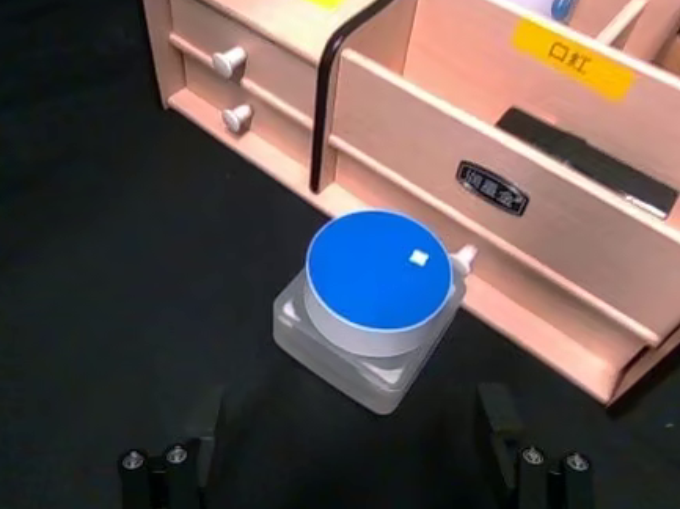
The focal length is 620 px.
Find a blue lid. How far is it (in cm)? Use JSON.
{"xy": [379, 267], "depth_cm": 22.6}
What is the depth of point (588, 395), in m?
0.254
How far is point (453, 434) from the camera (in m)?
0.241
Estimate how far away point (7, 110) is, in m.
0.341
